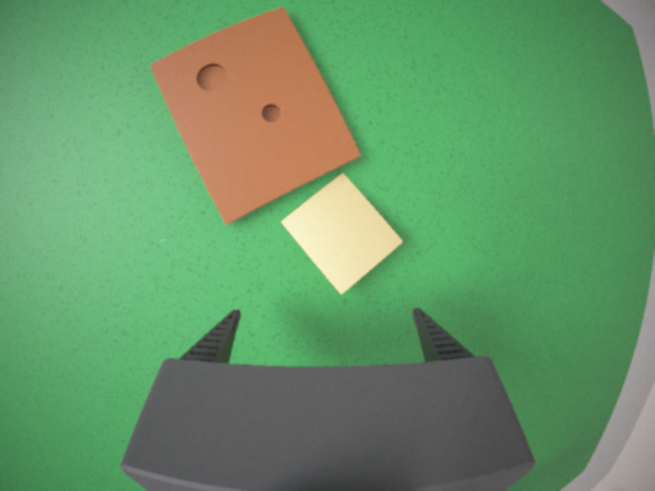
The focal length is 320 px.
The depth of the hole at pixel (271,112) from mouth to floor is 0.6 cm.
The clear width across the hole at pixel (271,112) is 1.1 cm.
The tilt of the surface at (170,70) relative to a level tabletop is 0°.
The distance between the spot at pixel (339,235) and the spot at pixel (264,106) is 8.8 cm.
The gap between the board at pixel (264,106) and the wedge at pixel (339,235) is 0.5 cm.
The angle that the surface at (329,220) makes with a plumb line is 68°.
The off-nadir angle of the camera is 16°.
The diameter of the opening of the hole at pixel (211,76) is 1.8 cm.
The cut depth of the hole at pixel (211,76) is 0.5 cm.
